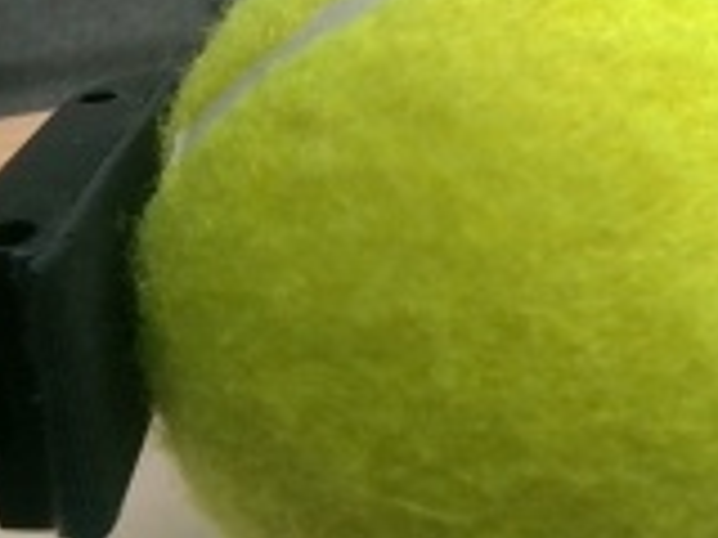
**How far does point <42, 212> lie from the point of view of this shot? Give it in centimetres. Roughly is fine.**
8

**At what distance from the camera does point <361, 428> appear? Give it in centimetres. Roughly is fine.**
7

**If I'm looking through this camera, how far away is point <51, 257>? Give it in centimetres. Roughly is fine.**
8

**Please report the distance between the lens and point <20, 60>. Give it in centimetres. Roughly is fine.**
149

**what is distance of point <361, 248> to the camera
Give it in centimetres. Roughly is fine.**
7

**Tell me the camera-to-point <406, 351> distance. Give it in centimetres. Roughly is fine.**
7

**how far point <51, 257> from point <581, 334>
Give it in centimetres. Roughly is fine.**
4

